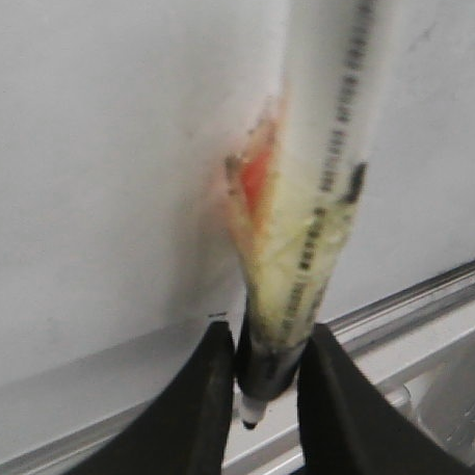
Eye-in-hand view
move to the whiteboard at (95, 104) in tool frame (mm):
left: 26; up: 60; back: 20
